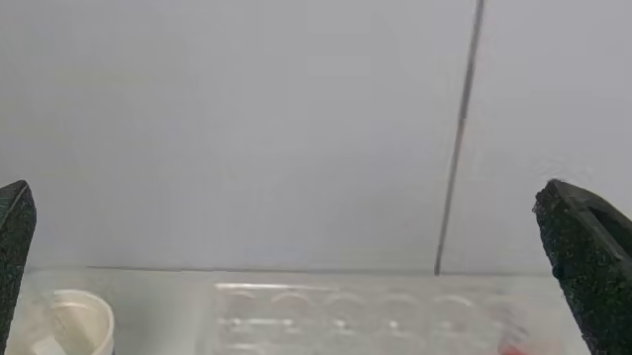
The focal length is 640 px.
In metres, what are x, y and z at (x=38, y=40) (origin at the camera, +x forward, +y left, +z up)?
(0.476, 0.215, 0.106)

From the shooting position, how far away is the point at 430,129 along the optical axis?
1.673 feet

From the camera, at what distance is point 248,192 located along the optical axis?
547mm

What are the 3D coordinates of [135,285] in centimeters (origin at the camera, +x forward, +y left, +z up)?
(59.4, 17.3, -10.4)

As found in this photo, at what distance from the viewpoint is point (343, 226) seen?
1.846ft

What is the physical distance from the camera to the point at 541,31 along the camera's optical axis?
1.535 ft

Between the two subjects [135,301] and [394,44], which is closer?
[394,44]

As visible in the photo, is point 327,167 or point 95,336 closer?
point 95,336

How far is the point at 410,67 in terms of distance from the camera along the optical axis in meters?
0.482

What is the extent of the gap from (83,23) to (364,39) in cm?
20.8

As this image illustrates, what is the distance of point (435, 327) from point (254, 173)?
19.3 centimetres

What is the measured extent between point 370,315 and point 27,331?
267mm

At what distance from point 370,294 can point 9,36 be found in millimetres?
361

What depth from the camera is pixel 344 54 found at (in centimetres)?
47.7

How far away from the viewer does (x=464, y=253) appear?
0.581m

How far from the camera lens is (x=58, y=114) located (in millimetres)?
512

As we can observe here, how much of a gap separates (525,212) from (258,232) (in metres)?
0.226

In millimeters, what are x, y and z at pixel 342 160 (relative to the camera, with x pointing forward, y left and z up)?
(527, -20, 13)

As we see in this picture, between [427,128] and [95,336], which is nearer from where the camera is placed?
[95,336]

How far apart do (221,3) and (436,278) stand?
11.83 inches

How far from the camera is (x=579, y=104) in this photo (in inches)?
19.70
